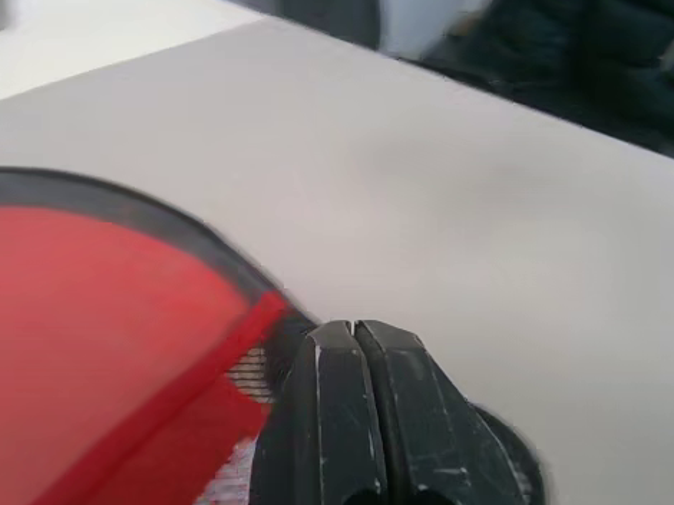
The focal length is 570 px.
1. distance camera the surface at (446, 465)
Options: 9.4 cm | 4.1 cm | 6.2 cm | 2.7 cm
6.2 cm
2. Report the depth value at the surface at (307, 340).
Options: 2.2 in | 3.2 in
3.2 in
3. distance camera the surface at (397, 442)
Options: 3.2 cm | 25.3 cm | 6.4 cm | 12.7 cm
6.4 cm
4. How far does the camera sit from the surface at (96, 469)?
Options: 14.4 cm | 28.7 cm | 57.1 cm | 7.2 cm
14.4 cm
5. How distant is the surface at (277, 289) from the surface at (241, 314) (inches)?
1.1 in
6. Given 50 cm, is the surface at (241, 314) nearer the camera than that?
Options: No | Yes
Yes
